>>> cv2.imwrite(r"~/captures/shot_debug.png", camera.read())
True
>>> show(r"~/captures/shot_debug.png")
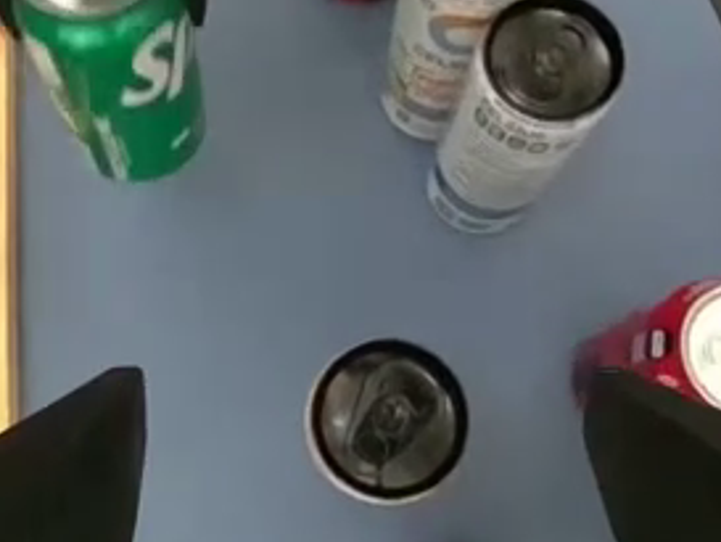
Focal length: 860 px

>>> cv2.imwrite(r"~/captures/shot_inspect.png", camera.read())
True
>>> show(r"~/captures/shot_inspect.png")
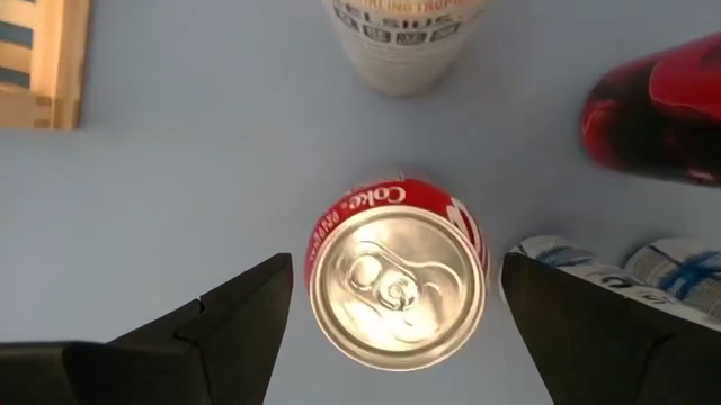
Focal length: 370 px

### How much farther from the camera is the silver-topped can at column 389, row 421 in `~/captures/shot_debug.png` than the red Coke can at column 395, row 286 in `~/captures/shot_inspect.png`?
19.1 centimeters

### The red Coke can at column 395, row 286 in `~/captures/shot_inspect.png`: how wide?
Approx. 5.5 centimeters

